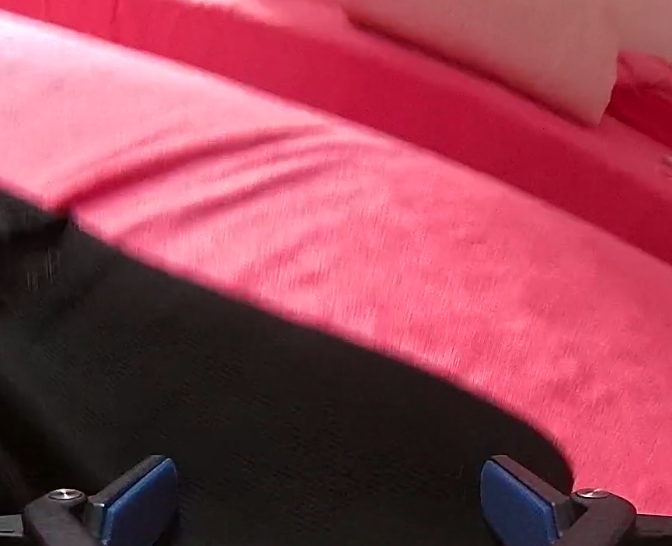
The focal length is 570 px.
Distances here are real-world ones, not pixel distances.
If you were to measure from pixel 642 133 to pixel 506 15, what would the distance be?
17.87 inches

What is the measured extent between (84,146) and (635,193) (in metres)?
0.84

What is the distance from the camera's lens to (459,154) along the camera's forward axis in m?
0.92

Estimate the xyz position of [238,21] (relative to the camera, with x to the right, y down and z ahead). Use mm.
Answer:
(-163, -433, 915)

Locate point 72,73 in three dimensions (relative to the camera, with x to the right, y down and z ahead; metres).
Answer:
(-0.253, -0.200, 0.500)

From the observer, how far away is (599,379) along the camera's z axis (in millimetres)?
353

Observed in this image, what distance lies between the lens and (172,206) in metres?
0.38

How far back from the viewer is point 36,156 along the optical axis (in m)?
0.39

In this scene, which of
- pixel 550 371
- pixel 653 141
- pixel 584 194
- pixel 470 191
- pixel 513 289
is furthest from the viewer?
pixel 653 141

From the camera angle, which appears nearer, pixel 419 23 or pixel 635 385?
pixel 635 385

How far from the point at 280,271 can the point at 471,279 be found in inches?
5.38

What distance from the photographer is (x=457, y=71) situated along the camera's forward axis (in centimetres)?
96.5

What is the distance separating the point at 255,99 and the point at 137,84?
11.6cm

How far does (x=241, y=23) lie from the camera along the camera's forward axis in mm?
916

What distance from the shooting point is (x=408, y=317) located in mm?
350

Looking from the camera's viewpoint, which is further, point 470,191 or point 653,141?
point 653,141

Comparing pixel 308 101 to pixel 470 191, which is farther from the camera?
pixel 308 101

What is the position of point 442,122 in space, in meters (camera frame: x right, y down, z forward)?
(0.173, -0.247, 0.912)

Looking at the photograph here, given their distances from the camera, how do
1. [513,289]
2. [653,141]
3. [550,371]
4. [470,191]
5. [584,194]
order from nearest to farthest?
1. [550,371]
2. [513,289]
3. [470,191]
4. [584,194]
5. [653,141]

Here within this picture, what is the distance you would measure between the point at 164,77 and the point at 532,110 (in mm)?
662

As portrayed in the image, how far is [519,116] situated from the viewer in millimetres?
891

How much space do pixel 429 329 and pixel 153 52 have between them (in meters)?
0.85

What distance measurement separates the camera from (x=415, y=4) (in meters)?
0.96
